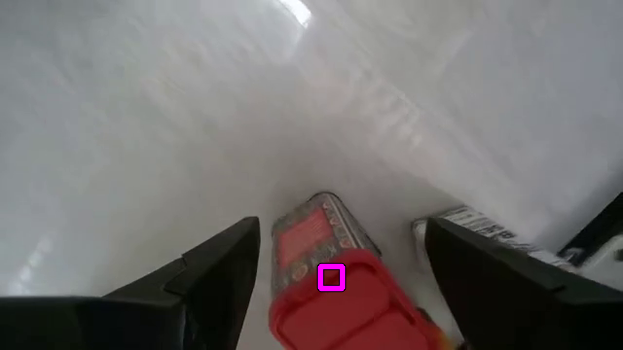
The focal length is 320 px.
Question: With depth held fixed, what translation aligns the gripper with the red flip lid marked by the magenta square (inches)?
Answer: 0.2 inches left / 0.5 inches down

